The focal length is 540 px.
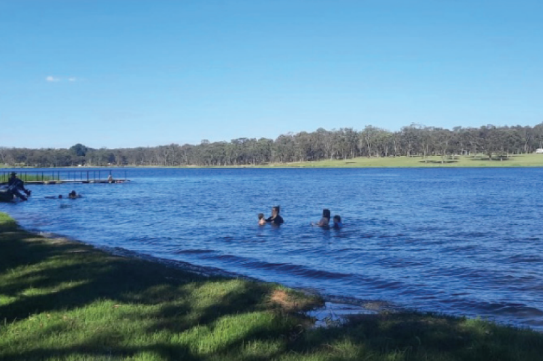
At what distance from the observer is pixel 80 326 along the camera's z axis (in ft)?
25.3

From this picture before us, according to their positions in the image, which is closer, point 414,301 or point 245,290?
point 245,290

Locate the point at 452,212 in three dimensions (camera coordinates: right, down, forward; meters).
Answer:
(12.43, 2.19, 37.00)

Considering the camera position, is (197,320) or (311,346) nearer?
(311,346)

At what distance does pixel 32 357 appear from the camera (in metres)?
6.29

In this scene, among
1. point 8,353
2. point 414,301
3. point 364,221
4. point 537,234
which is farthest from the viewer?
point 364,221

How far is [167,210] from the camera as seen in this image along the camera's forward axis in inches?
1665

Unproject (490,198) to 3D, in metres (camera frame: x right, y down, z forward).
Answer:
(19.80, 1.66, 48.72)

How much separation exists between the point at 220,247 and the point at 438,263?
906cm

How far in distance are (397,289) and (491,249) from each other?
337 inches

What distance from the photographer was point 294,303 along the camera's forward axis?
10680 millimetres

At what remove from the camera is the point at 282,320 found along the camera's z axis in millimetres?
8461

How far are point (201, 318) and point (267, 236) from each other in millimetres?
17961

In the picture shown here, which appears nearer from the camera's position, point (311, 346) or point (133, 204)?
point (311, 346)

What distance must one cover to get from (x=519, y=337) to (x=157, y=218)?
3045 centimetres

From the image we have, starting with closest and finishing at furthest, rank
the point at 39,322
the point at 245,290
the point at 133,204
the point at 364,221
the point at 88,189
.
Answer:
the point at 39,322
the point at 245,290
the point at 364,221
the point at 133,204
the point at 88,189

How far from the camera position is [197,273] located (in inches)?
558

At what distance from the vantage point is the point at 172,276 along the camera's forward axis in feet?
41.2

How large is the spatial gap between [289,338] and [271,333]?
0.96 feet

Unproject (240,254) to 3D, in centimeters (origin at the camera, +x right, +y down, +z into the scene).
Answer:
(-120, 288, 2094)

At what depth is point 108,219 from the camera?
35.5 meters

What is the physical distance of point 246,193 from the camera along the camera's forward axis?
63438 millimetres

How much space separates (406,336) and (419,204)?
3680 centimetres
